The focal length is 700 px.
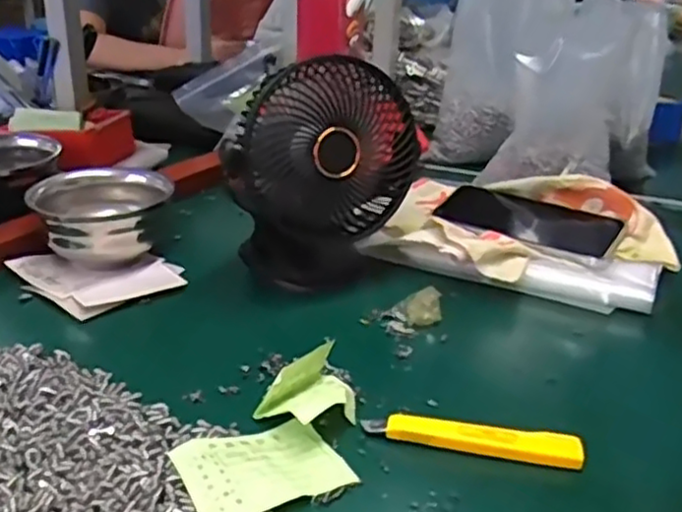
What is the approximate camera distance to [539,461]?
0.422 meters

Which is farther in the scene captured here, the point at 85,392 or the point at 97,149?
the point at 97,149

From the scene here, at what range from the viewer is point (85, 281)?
597 millimetres

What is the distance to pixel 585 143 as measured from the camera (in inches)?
32.28

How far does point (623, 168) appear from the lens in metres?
0.863

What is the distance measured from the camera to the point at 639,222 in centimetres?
66.5

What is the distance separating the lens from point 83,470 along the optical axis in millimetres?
391

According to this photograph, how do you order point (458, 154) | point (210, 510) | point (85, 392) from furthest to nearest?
point (458, 154) > point (85, 392) > point (210, 510)

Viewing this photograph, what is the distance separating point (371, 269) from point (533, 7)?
35.5 centimetres

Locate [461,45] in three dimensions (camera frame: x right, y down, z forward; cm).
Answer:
(15.7, -27.5, 93.0)

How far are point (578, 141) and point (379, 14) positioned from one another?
14.07 inches

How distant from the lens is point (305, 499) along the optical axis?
0.384 metres

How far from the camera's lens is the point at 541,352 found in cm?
58.1

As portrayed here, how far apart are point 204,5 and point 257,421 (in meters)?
0.814

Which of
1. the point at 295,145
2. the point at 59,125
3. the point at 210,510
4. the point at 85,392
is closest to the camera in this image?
the point at 210,510

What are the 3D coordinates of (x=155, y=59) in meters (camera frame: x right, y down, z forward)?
(-0.349, -0.370, 1.303)

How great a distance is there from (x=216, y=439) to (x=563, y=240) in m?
0.459

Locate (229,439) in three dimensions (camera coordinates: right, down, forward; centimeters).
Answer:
(-6.7, 11.0, 41.8)

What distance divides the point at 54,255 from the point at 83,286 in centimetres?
4.9

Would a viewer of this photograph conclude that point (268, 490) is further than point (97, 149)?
No

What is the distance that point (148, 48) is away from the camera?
130.6 centimetres

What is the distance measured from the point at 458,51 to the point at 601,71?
0.263 metres

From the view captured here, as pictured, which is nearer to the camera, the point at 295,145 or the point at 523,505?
the point at 523,505
